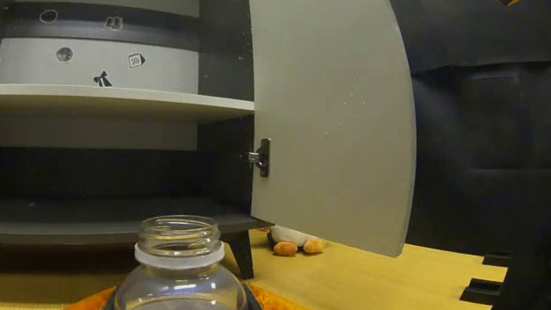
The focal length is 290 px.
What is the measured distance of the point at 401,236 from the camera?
238mm

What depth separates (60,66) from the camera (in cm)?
42.6

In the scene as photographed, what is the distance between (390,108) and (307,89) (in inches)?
4.67

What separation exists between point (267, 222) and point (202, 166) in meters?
0.240

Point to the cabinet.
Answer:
(96, 103)

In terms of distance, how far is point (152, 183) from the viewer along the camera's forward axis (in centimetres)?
58.0

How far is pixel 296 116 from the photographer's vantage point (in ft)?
1.161

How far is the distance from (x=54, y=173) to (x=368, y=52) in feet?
1.904

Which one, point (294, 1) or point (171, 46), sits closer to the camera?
point (294, 1)

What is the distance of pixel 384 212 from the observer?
255 mm

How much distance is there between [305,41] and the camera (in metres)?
0.334

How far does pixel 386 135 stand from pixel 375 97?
43mm

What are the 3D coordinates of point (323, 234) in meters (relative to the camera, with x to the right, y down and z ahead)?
(0.059, 0.100, 0.311)

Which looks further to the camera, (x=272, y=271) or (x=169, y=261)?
(x=272, y=271)

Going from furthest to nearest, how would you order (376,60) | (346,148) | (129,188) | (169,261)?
(129,188) > (346,148) > (376,60) > (169,261)

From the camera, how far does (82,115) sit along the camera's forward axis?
41.3 centimetres

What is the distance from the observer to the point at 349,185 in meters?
0.290

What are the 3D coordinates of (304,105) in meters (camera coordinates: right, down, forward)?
(0.038, -0.067, 0.342)
